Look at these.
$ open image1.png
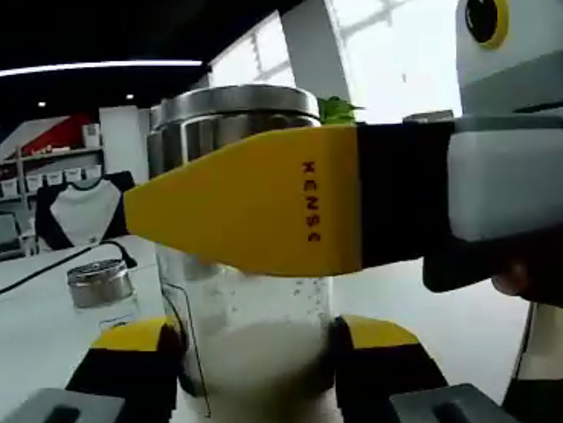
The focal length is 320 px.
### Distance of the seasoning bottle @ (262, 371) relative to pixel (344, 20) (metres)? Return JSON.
{"value_m": 3.04}

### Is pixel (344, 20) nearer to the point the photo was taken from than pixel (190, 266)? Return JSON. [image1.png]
{"value": false}

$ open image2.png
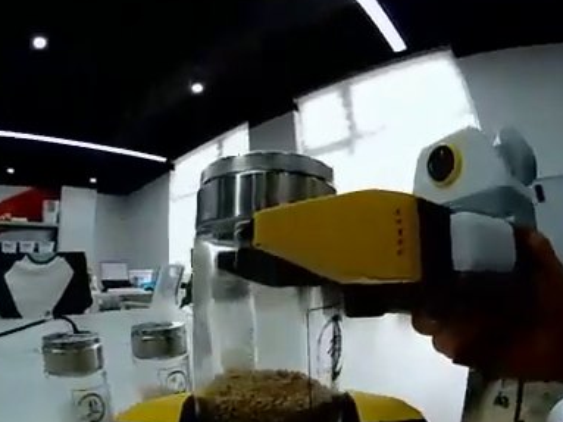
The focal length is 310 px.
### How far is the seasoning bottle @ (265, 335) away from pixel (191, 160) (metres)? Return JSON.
{"value_m": 4.39}

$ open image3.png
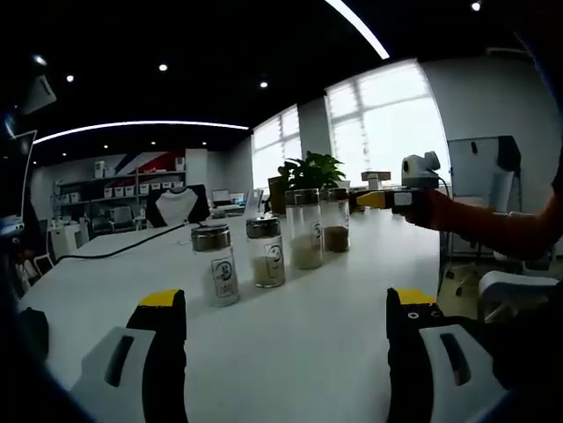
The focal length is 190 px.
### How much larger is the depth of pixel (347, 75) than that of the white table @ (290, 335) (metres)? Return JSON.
{"value_m": 2.08}

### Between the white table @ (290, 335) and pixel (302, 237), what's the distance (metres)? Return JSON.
{"value_m": 0.16}

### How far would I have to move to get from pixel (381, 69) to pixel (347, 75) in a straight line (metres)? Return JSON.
{"value_m": 0.57}

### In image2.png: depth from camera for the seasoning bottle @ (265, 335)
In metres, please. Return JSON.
{"value_m": 0.08}

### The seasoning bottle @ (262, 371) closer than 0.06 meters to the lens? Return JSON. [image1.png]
{"value": false}

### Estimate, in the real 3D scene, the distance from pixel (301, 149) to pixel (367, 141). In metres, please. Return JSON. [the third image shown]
{"value_m": 1.27}

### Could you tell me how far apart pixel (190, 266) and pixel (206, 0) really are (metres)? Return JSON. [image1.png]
{"value_m": 3.74}

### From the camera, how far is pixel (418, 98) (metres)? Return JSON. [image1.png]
{"value_m": 2.20}

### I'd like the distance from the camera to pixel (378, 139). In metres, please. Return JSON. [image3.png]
{"value_m": 2.13}

